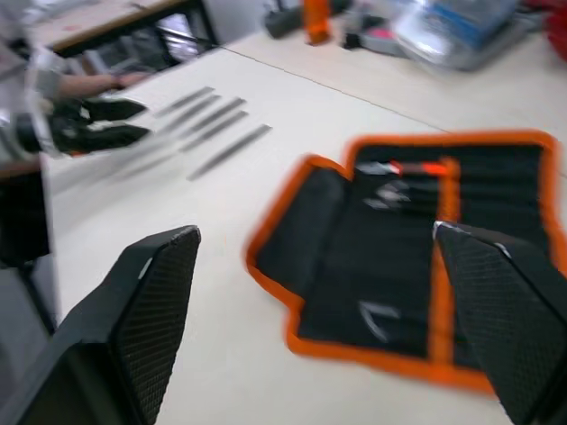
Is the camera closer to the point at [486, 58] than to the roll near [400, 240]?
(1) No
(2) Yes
1
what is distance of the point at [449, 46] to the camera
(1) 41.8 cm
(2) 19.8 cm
1
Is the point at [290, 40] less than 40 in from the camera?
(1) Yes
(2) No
1
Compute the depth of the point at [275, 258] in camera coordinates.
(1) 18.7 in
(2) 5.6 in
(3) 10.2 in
3
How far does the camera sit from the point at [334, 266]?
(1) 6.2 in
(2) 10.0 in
2
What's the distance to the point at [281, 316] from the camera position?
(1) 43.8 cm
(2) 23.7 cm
2
